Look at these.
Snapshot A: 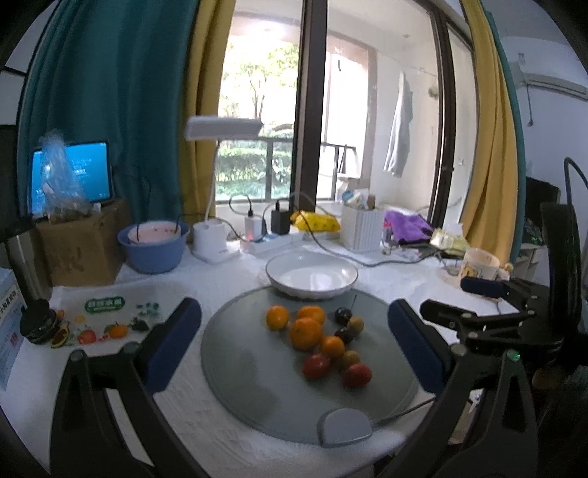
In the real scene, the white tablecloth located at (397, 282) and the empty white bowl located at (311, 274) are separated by 7.4 in, point to point.
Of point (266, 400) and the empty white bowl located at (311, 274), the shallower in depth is point (266, 400).
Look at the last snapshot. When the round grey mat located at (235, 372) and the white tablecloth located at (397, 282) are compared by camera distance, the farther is the white tablecloth.
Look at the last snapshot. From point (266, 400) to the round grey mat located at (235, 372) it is 2.1 in.
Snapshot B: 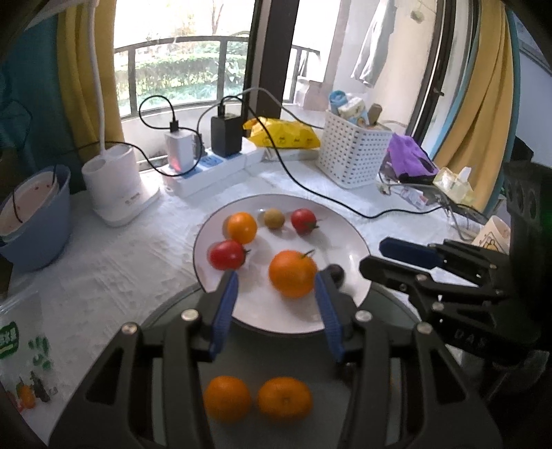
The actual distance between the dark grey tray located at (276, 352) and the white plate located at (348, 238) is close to 5.7 in.
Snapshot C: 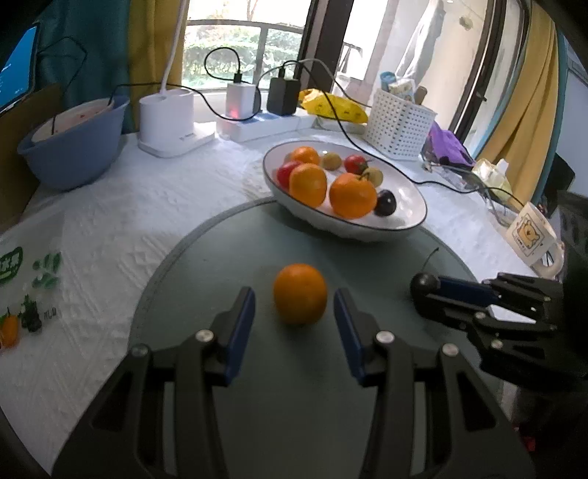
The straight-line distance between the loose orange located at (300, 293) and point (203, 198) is 5.5 in.
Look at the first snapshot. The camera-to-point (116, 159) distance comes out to 16.9 in.
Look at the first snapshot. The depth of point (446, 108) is 33.0 in.
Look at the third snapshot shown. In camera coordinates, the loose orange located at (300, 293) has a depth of 4.6 in.
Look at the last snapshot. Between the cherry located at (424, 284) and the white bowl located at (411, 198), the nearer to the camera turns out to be the cherry.
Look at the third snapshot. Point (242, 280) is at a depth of 5.8 in.
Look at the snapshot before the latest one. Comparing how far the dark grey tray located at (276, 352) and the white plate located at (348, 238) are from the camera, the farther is the white plate.
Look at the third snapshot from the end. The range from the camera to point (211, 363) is 9.2 in.
